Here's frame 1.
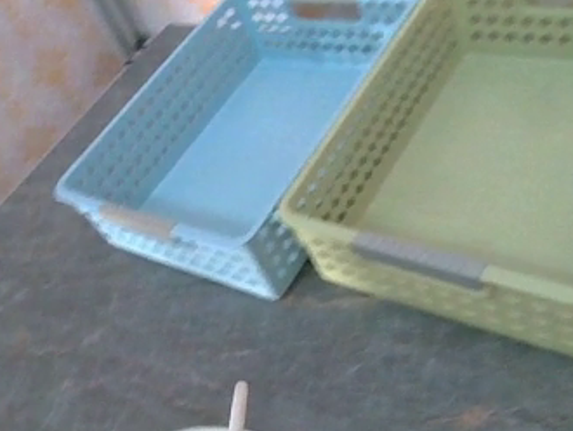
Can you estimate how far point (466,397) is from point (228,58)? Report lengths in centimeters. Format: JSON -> {"answer_cm": 42}
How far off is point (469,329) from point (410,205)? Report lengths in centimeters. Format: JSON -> {"answer_cm": 12}
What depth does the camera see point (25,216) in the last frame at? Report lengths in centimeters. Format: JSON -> {"answer_cm": 69}
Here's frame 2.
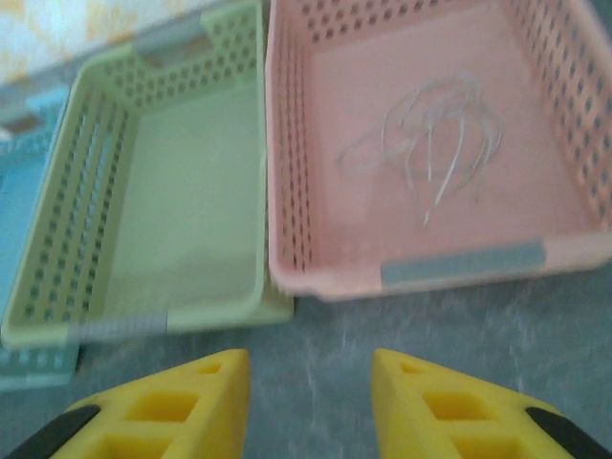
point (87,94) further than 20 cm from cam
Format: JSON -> {"answer": true}
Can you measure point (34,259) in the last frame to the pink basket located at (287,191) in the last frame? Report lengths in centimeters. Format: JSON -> {"answer_cm": 22}
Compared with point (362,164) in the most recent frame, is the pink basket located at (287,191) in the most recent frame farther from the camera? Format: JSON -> {"answer": false}
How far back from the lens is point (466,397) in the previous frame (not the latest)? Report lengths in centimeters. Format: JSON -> {"answer_cm": 42}
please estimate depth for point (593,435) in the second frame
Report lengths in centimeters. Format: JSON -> {"answer_cm": 21}
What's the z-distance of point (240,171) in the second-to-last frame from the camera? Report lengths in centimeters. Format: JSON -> {"answer_cm": 62}
